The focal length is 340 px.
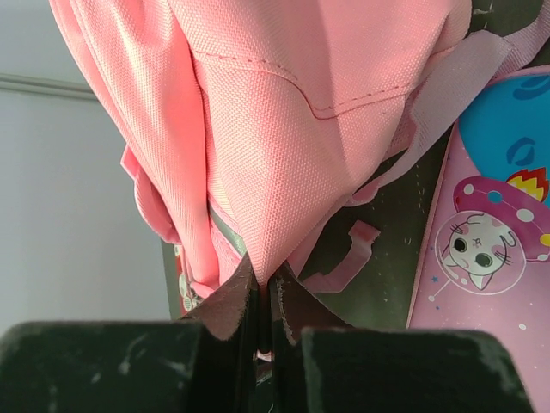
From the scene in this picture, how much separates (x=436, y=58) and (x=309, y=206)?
4.04 inches

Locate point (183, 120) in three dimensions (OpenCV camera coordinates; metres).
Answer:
(-0.035, -0.034, 0.128)

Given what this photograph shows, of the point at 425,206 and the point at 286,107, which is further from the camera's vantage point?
the point at 425,206

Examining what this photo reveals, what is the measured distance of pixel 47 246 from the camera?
2.450 ft

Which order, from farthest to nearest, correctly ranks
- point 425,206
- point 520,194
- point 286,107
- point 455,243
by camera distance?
1. point 425,206
2. point 455,243
3. point 520,194
4. point 286,107

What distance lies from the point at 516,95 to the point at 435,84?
45 mm

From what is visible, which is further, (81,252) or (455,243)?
(81,252)

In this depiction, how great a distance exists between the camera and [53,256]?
74.7 cm

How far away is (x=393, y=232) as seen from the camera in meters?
0.278

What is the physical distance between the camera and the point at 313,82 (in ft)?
0.373

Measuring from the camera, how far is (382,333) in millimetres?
34

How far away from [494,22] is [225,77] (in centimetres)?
20.1

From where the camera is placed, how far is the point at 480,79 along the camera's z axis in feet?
0.524

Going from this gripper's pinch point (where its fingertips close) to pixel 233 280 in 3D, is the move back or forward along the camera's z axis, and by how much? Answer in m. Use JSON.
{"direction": "back", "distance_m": 0.045}

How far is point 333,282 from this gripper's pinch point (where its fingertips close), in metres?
0.175

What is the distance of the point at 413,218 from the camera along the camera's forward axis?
0.263 meters

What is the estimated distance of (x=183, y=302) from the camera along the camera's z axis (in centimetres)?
68.1

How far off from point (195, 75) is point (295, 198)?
60 mm

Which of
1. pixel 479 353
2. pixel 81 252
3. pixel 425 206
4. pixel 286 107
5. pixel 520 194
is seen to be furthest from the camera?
pixel 81 252

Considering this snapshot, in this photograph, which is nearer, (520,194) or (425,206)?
(520,194)

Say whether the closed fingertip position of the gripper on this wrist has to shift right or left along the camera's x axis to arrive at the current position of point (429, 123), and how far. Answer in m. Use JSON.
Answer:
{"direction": "right", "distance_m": 0.080}

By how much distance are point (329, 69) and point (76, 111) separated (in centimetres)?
92.6

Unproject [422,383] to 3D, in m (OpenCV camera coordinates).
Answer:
(0.014, 0.016, 0.031)

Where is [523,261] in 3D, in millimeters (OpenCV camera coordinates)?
(123, 26, 165)

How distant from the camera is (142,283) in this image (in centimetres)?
82.9

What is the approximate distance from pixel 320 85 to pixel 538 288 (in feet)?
0.479

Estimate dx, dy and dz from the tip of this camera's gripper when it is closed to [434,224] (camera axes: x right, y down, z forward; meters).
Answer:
(0.103, -0.010, 0.059)
